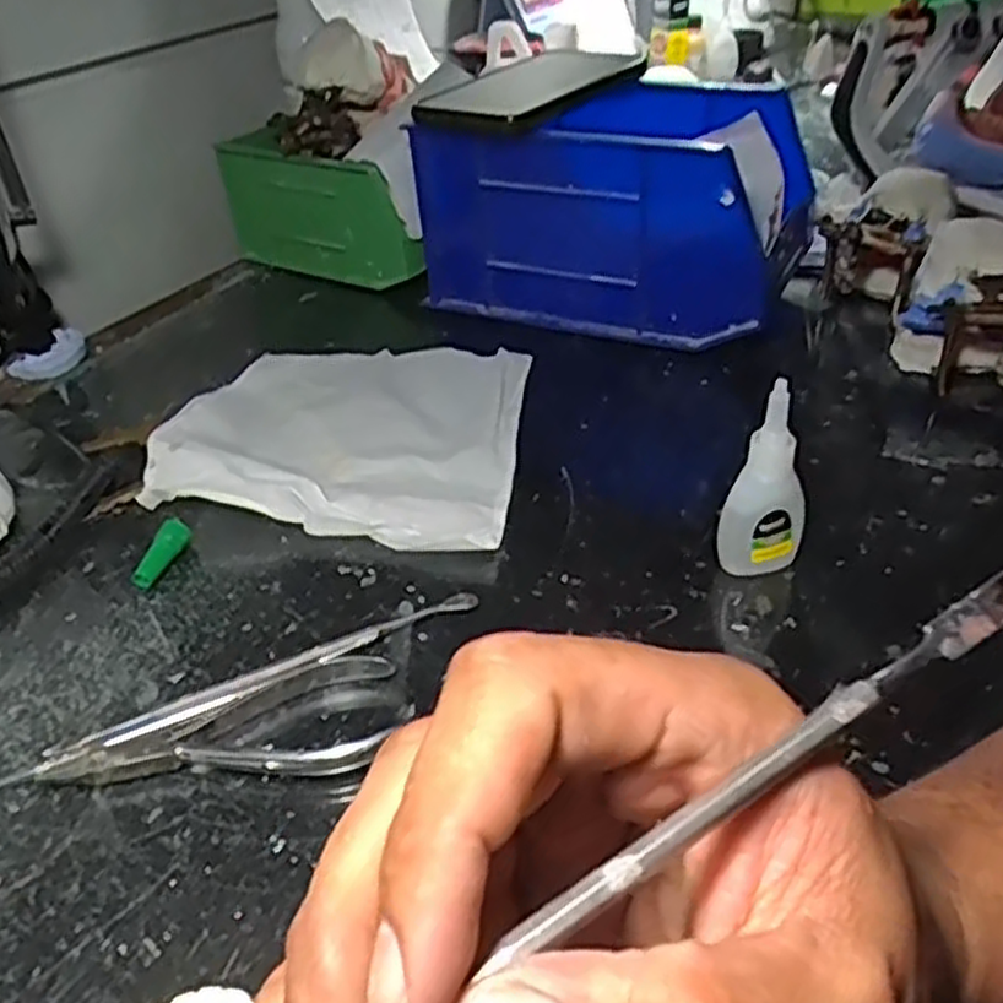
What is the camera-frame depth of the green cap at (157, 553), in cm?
41.2
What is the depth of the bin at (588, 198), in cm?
57.4
